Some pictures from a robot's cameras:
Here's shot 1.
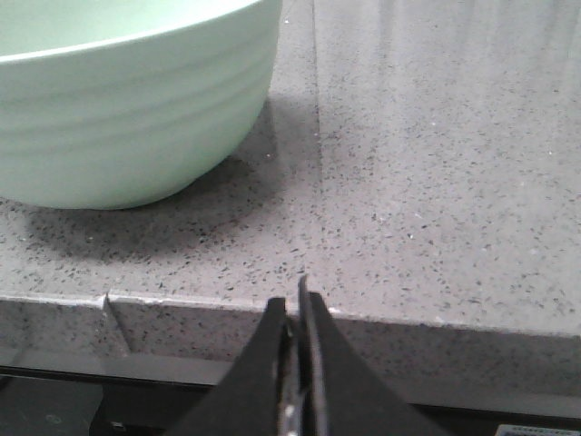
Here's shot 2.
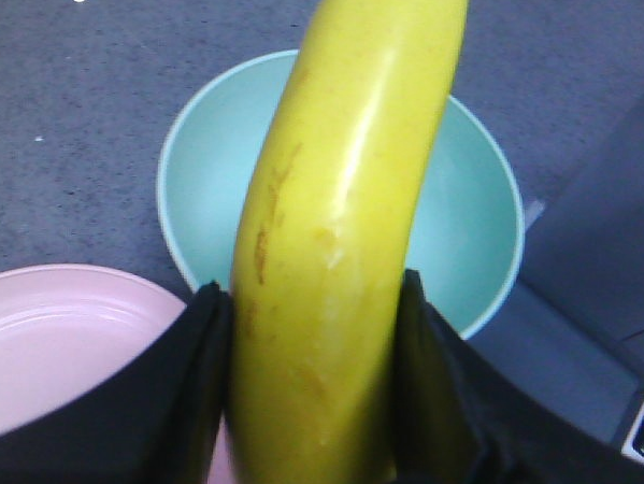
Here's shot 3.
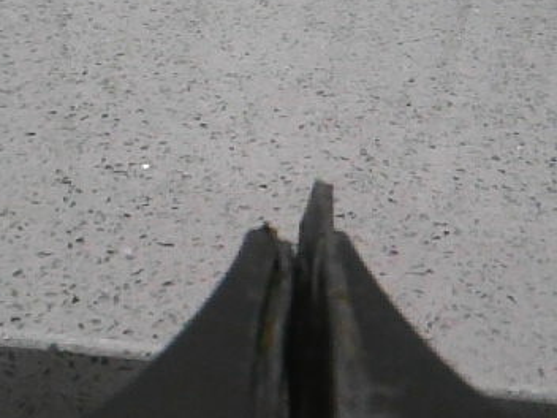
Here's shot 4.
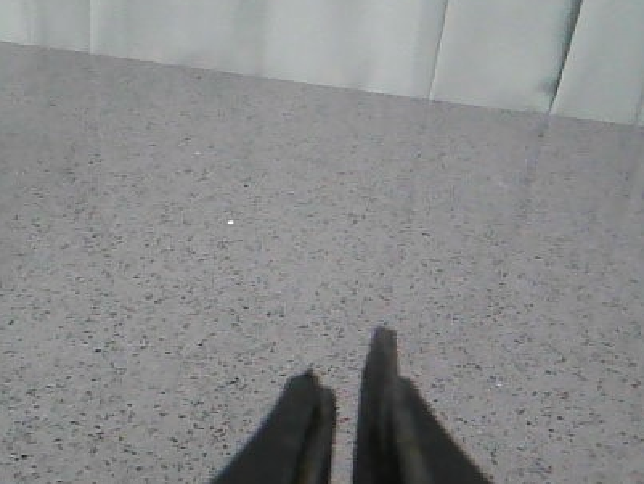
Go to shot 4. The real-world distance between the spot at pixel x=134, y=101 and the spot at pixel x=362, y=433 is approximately 582 mm.
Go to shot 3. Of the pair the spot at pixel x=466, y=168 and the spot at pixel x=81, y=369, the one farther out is the spot at pixel x=466, y=168.
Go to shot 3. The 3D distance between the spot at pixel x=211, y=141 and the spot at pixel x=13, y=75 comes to 78 mm.
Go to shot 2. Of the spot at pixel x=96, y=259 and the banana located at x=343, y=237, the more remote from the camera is the spot at pixel x=96, y=259.
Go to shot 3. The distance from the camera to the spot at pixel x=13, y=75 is 273 mm.
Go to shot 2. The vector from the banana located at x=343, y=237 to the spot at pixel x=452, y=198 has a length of 243 mm.
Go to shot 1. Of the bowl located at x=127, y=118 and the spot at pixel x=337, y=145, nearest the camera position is the bowl located at x=127, y=118.
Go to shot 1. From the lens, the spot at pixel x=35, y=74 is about 142 mm away.
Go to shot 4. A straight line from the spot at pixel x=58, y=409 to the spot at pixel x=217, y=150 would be 287 mm long.
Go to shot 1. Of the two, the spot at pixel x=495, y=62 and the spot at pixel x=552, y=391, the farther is the spot at pixel x=495, y=62.
